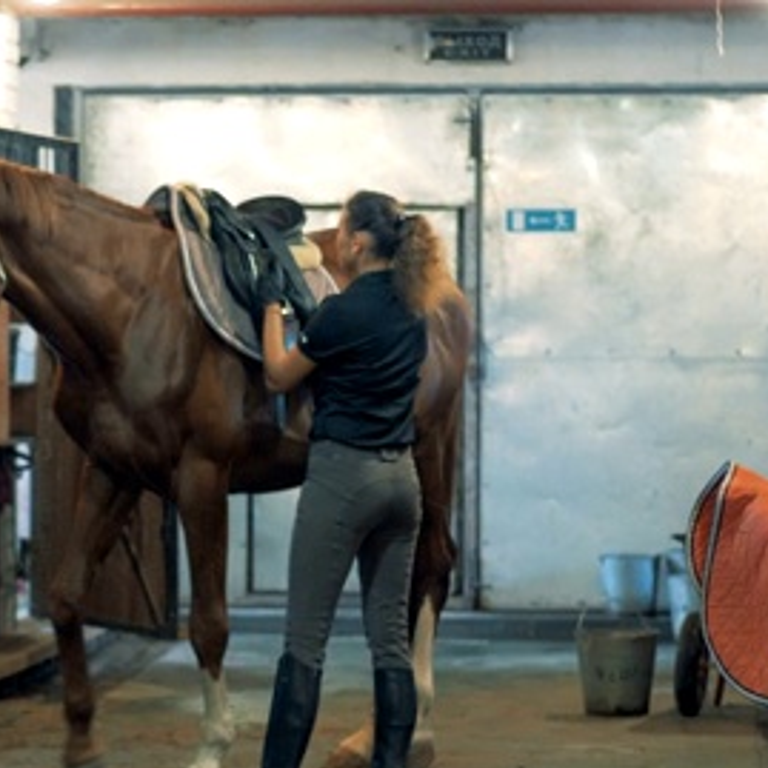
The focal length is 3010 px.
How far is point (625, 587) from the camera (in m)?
12.875
